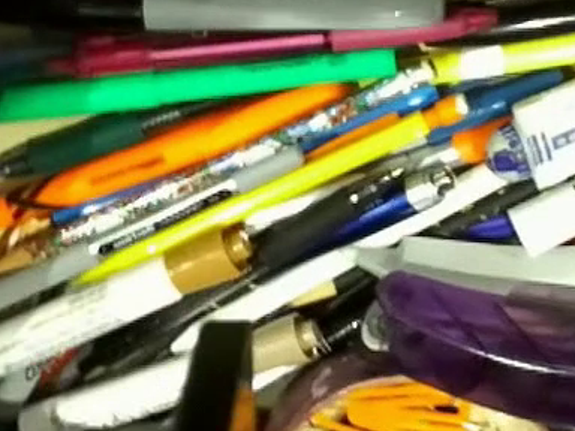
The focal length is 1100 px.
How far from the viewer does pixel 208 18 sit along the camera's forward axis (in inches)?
13.16

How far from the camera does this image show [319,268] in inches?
15.65

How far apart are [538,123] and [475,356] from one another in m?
0.082

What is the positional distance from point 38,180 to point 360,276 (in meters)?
0.118

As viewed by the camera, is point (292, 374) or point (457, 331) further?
point (292, 374)

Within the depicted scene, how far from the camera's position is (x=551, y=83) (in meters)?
0.366

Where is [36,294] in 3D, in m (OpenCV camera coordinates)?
(-0.088, 0.028, 0.391)

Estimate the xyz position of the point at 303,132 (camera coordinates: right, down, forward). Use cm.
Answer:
(0.5, -2.7, 36.4)

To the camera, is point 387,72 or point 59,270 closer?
point 387,72

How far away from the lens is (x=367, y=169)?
382 millimetres

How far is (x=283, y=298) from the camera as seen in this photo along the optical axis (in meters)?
0.402

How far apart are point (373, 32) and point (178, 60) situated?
61mm

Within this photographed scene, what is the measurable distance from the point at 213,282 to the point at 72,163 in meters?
0.063

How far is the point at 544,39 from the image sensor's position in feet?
1.156

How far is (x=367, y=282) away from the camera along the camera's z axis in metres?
0.401

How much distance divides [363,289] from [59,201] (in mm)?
113

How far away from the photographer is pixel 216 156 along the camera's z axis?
37.0 centimetres

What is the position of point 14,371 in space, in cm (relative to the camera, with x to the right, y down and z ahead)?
(-9.8, 5.7, 40.0)

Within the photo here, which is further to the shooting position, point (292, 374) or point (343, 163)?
point (292, 374)

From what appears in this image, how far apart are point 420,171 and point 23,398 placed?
0.557 ft

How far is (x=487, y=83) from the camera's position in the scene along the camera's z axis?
36.6 centimetres
